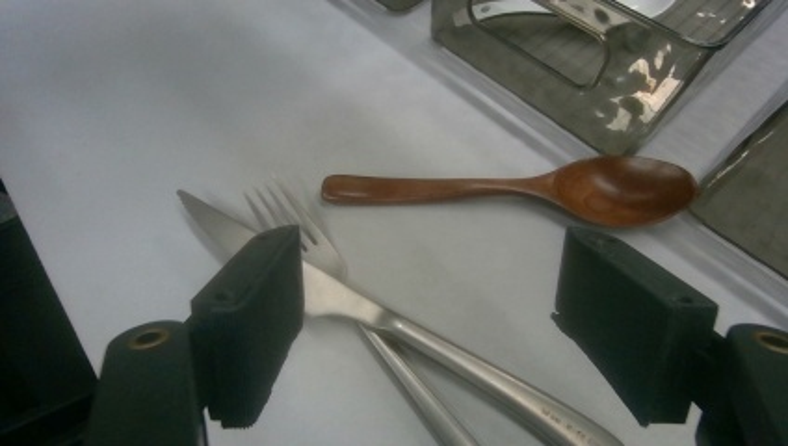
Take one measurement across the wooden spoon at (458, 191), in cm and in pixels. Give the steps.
True size ≈ 18.0 cm
Edge pixels: (322, 191), (696, 191)
Size in the image = 696 - 322 = 374 px
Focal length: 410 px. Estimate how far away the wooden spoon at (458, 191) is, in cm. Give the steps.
Distance = focal length · true size / size in the image = 410 · 18.0 / 374 = 19.7 cm
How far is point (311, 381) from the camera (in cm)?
17.4
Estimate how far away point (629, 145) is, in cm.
20.6
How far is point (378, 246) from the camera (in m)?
0.203
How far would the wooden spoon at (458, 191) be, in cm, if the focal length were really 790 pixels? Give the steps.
Distance = focal length · true size / size in the image = 790 · 18.0 / 374 = 38.0 cm
